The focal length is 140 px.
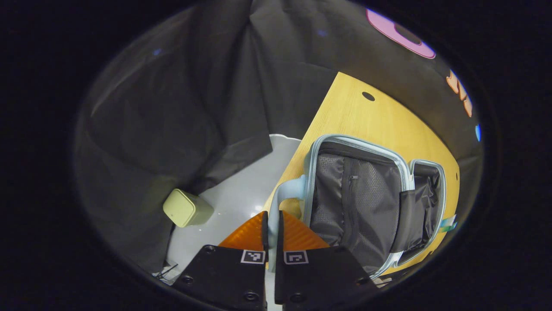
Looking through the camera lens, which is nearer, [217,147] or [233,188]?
[217,147]

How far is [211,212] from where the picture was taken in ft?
2.518

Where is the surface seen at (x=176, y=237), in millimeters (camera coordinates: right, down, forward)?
(-747, 670, 662)

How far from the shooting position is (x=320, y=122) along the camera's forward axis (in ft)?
0.924

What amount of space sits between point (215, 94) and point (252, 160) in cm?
55.8

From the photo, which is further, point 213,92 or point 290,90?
point 290,90

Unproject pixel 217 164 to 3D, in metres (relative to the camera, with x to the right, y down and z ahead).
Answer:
(-0.354, 0.040, 0.777)

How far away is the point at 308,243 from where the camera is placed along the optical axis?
0.079 meters

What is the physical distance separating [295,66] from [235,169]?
2.487ft

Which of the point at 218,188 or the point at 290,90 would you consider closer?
the point at 290,90

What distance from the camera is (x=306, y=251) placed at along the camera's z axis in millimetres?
65

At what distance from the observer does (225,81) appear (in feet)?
1.517

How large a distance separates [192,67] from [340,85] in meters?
0.480

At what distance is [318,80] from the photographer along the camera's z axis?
0.549m

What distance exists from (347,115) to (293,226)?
315 millimetres

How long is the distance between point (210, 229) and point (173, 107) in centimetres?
84.3

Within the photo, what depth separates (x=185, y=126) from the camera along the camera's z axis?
0.418 meters

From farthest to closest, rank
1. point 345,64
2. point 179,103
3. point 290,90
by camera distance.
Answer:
point 290,90, point 345,64, point 179,103

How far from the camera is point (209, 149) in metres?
0.622

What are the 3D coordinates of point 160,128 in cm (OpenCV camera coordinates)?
(-36.5, -10.9, 31.1)

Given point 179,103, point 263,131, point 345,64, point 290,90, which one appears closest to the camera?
point 179,103

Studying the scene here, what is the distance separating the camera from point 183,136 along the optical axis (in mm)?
439

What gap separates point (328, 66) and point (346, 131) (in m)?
0.438
